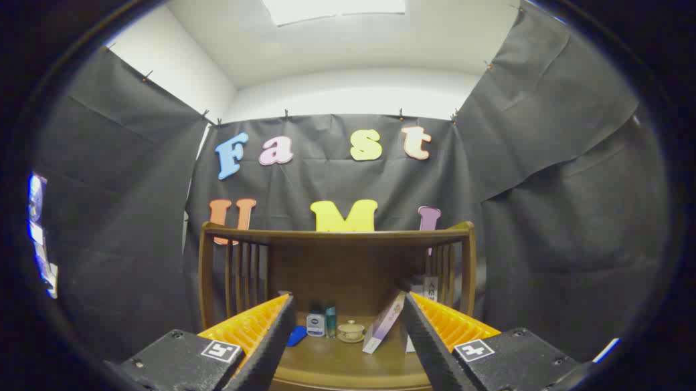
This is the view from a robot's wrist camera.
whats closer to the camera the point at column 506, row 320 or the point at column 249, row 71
the point at column 506, row 320
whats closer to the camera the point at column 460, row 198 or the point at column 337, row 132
the point at column 460, row 198
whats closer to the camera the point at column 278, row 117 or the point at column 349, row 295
the point at column 349, row 295
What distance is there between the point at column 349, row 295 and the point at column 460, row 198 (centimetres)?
~84.4 cm
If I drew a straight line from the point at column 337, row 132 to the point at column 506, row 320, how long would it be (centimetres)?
~151.9 cm
